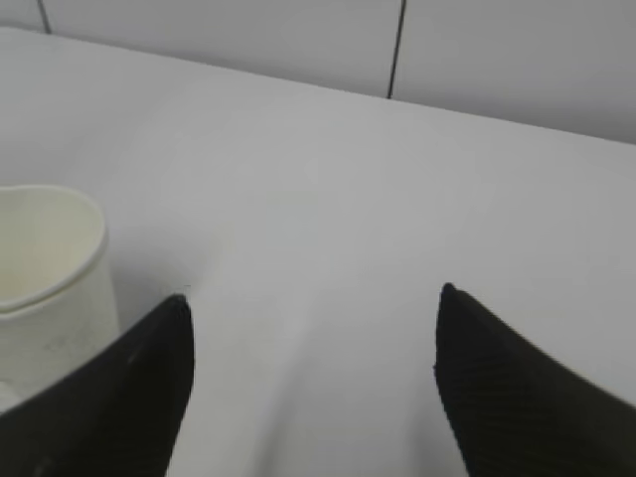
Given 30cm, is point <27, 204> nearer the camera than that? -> yep
